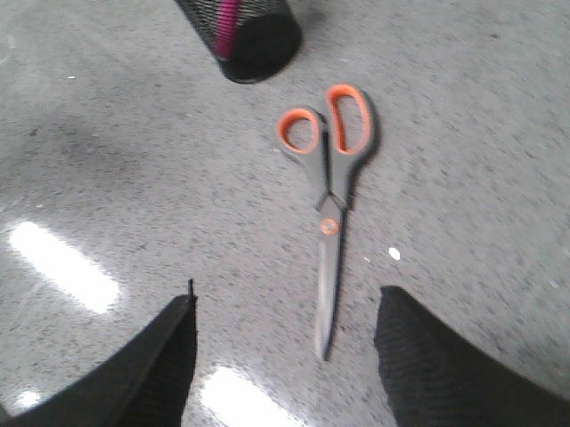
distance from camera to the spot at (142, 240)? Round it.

35 centimetres

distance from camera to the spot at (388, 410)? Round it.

23 centimetres

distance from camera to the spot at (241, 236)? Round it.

31 centimetres

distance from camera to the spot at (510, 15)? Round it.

32 centimetres

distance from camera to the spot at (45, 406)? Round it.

7 centimetres

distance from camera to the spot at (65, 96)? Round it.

48 centimetres

